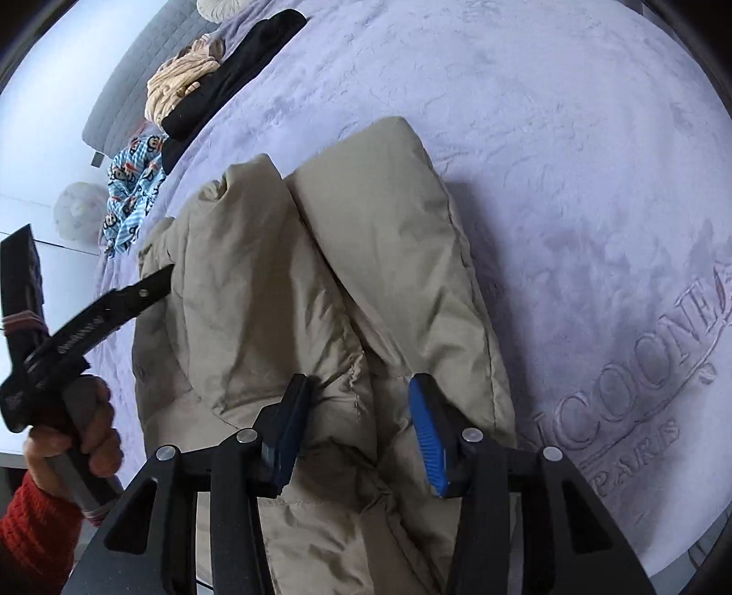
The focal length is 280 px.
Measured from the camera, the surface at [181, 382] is 148 millimeters away.
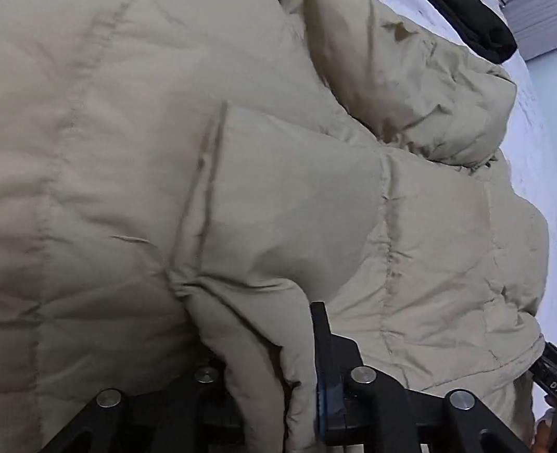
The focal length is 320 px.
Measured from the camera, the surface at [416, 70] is 166 millimeters away.
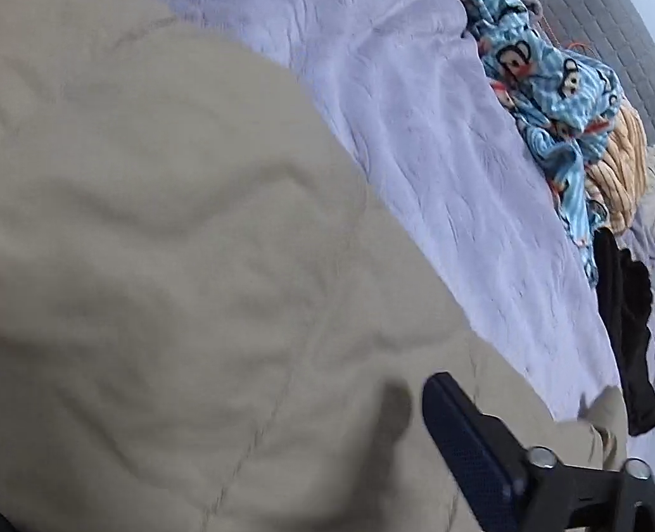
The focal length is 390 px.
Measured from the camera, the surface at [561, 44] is 1019 millimeters away.
